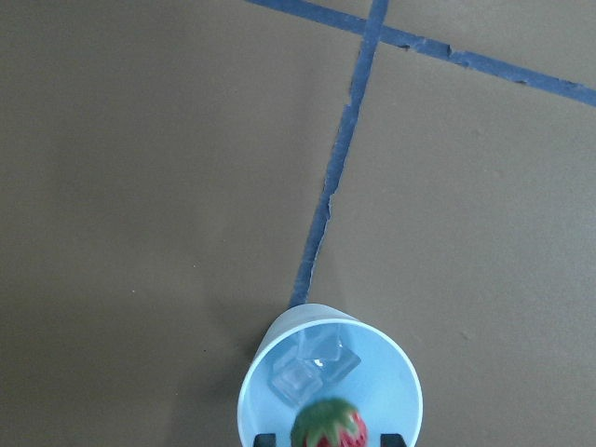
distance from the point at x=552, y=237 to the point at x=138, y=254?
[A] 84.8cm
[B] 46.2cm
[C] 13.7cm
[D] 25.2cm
D
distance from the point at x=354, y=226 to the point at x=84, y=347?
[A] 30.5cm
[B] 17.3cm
B
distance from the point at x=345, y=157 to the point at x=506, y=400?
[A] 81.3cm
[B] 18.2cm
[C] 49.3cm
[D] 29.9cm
B
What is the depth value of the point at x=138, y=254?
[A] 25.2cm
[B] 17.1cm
A
